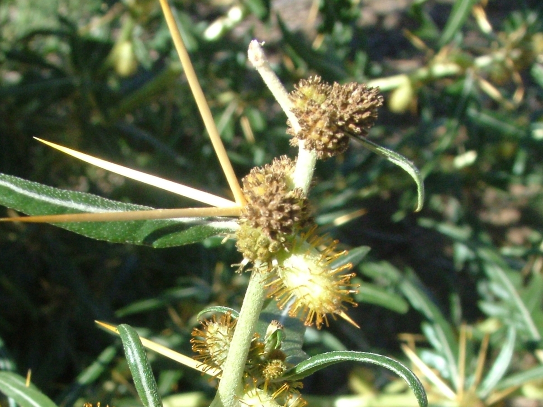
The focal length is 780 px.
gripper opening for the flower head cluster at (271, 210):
0.7 centimetres.
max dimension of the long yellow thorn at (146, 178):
2.2 centimetres.
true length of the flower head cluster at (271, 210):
1.1 centimetres.
